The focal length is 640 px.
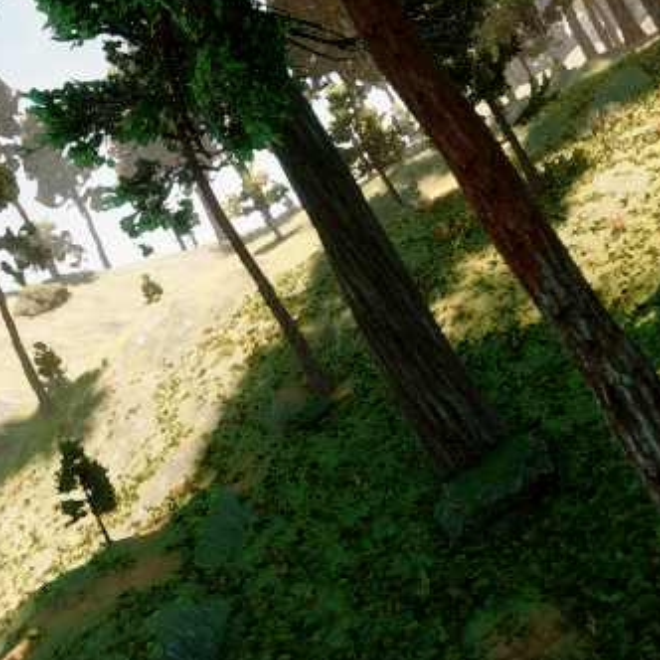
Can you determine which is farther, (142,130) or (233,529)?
(233,529)

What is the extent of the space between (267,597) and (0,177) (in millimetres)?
31693

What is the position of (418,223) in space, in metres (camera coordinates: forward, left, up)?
(33.15, -4.59, 5.71)

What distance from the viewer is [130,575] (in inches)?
740

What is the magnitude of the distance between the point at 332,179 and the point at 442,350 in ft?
15.5

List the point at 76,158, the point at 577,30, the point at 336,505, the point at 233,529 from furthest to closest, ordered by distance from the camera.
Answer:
the point at 577,30, the point at 233,529, the point at 336,505, the point at 76,158

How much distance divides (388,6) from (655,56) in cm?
2933

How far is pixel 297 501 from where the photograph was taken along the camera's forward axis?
18845mm

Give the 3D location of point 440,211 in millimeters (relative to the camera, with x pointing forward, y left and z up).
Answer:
(32561, -5644, 6229)

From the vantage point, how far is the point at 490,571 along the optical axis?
1359 cm

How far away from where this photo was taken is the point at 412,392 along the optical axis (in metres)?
15.1

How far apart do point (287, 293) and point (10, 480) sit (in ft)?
59.2

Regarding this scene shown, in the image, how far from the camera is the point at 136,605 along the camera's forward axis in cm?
1654

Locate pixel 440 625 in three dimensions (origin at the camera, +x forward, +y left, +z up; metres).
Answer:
(12.73, -2.04, -5.45)

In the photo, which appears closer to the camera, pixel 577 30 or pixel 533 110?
pixel 533 110

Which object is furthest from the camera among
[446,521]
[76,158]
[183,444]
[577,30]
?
[577,30]

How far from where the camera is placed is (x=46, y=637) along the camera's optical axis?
1687 cm

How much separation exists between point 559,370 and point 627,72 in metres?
20.1

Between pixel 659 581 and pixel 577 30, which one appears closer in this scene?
pixel 659 581

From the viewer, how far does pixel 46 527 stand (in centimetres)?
3174

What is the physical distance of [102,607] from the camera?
680 inches

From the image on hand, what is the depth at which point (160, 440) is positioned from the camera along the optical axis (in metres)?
31.3

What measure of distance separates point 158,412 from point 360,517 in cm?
2002
